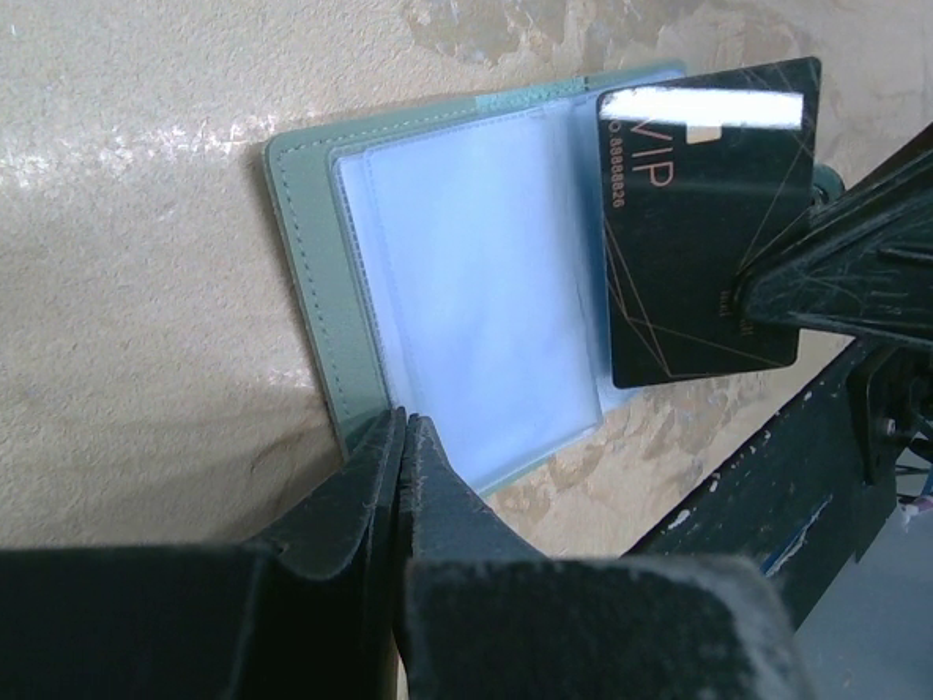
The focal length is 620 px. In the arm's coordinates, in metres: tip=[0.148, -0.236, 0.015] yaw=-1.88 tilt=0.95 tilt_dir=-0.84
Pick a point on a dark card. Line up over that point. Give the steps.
Dark card: at (706, 155)
Going straight down, the gripper lands at: (393, 424)
Gap right in the picture ≈ 0.069 m
Gap up in the picture ≈ 0.068 m
Picture right, in the arm's axes = (cos(yaw), sin(yaw)) = (cos(-1.88), sin(-1.88)) = (-0.304, -0.953)
Picture up, in the arm's axes = (-sin(yaw), cos(yaw)) = (0.953, -0.304)
Move = gap right · picture right + gap up · picture up = 0.069 · (-0.304, -0.953) + 0.068 · (0.953, -0.304) = (0.044, -0.086) m
Goal = tip + move = (0.148, -0.236) + (0.044, -0.086) = (0.192, -0.322) m
Length of the move = √(0.044² + (-0.086)²) = 0.097 m
Lined up to begin with (within 0.02 m)? 0.097 ≥ 0.02, so no
